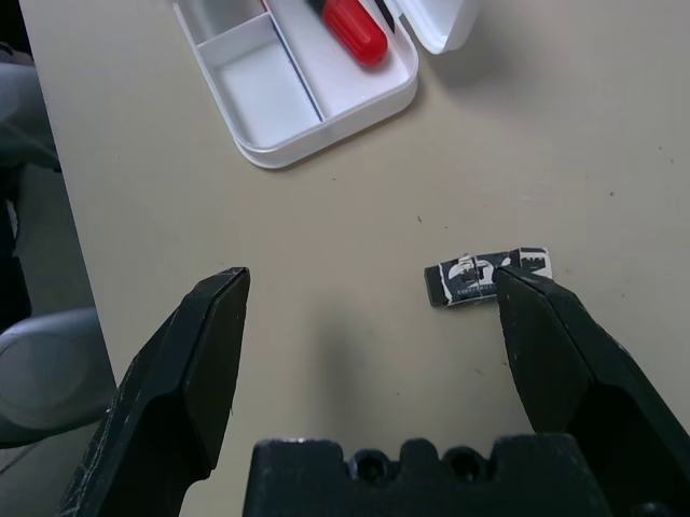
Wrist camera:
depth to the spot at (341, 259): 175 mm
extra camera distance the spot at (59, 68) compared to the spot at (468, 229): 37 mm
depth of the spot at (129, 383): 75 mm
distance camera to the spot at (225, 63): 196 mm
deeper of the spot at (677, 400) and the spot at (178, 40): The spot at (178, 40)
